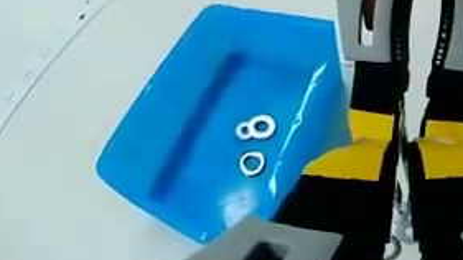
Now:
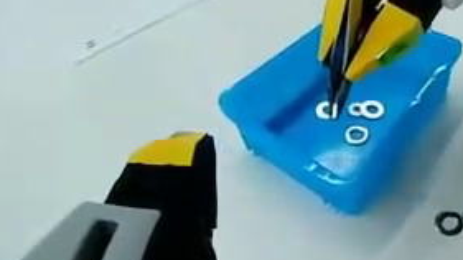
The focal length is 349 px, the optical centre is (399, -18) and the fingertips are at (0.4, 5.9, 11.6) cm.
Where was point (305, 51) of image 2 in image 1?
[179, 68]
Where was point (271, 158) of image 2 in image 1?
[169, 222]
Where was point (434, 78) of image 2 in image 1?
[314, 83]
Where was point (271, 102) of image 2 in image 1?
[155, 149]
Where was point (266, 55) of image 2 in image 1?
[135, 91]
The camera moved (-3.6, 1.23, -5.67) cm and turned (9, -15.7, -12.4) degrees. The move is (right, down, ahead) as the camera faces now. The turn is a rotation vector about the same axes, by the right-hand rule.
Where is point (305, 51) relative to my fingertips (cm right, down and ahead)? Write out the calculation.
Same point in image 1: (179, 68)
Lens distortion: too large to triangulate
Depth ≈ 28.9 cm
Right of the camera ≈ -8.1 cm
Down from the camera ≈ 6.0 cm
Offset = (right, down, depth) − fingertips = (-8.1, 6.0, 28.9) − (0.4, 5.9, 11.6) = (-8.5, 0.1, 17.3) cm
If I closed now, would that point be between the fingertips? no
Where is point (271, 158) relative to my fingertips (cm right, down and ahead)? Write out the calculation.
Same point in image 1: (169, 222)
Lens distortion: too large to triangulate
Depth ≈ 20.7 cm
Right of the camera ≈ -8.9 cm
Down from the camera ≈ 12.2 cm
Offset = (right, down, depth) − fingertips = (-8.9, 12.2, 20.7) − (0.4, 5.9, 11.6) = (-9.3, 6.3, 9.1) cm
If I closed now, would that point be between the fingertips? no
